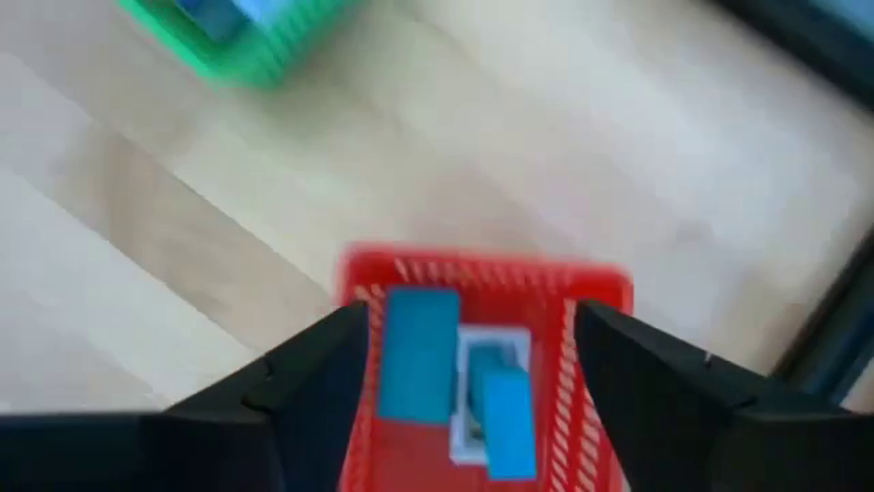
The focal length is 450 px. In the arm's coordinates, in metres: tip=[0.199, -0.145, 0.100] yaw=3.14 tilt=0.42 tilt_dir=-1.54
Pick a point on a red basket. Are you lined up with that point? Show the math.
Red basket: at (516, 291)
Going straight down, the gripper lands at: (460, 296)
Offset right in the picture ≈ 0.028 m
Offset up in the picture ≈ 0.001 m
Picture right, in the arm's axes = (cos(yaw), sin(yaw)) = (cos(3.14), sin(3.14)) = (-1.000, 0.002)
Picture up, in the arm's axes = (-sin(yaw), cos(yaw)) = (-0.002, -1.000)
Move = offset right * picture right + offset up * picture up = 0.028 * (-1.000, 0.002) + 0.001 * (-0.002, -1.000) = (-0.028, -0.001) m
Target = tip + move = (0.199, -0.145) + (-0.028, -0.001) = (0.171, -0.146) m
Length of the move = sqrt((-0.028)^2 + (-0.001)^2) = 0.028 m
Lined up (within 0.02 m)? 0.028 >= 0.02, so no
